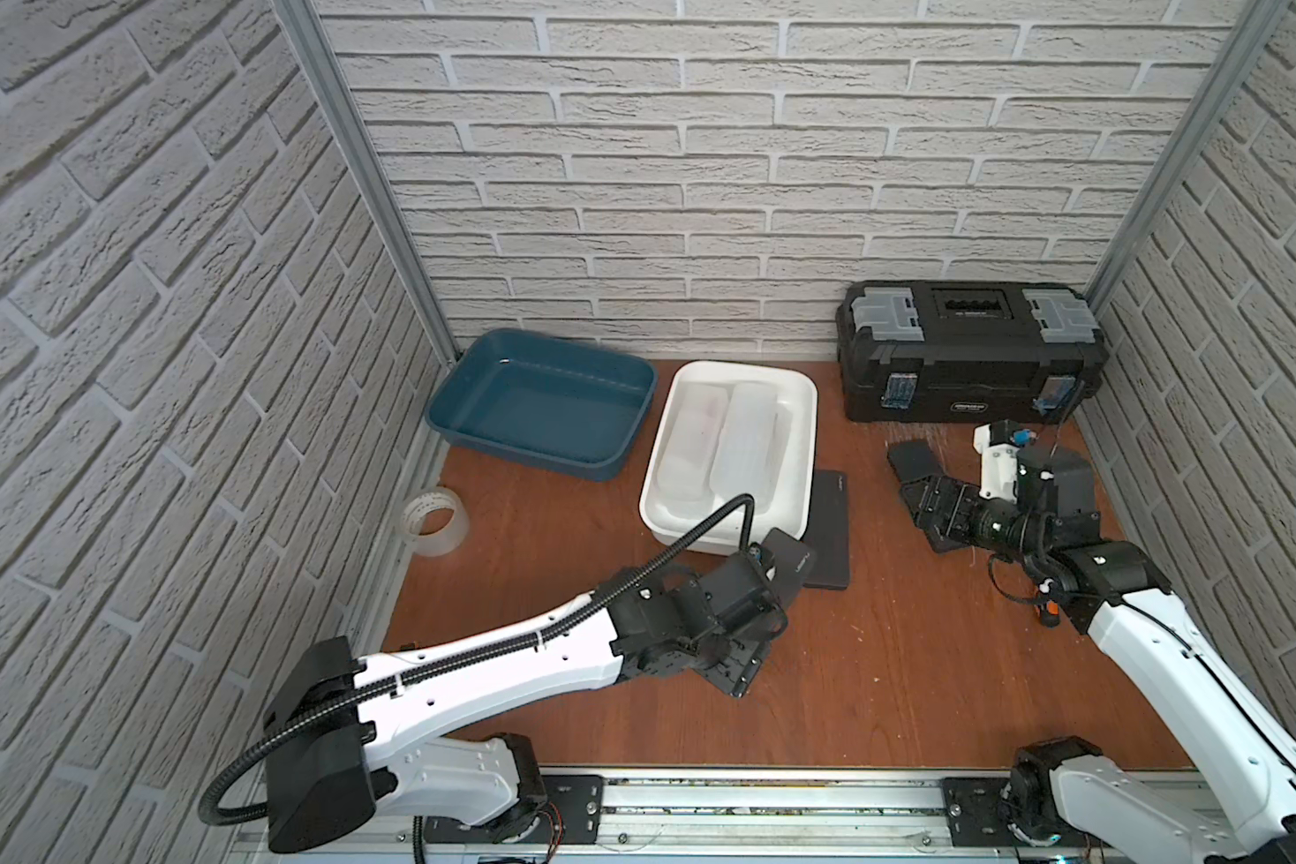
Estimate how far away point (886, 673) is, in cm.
86.4
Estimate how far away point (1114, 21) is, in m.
0.819
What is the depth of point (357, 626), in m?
0.946
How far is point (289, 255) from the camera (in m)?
0.805
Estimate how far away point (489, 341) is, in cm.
115.8
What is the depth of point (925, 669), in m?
0.871
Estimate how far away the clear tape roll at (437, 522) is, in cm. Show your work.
Physical span ≈ 11.0 cm
Opposite edges: (437, 485), (437, 558)
Span in the image = 558 - 485 = 73 px
Focal length ≈ 640 px
Distance from the camera = focal length × physical span / span in the image = 640 × 11.0 / 73 = 96.4 cm
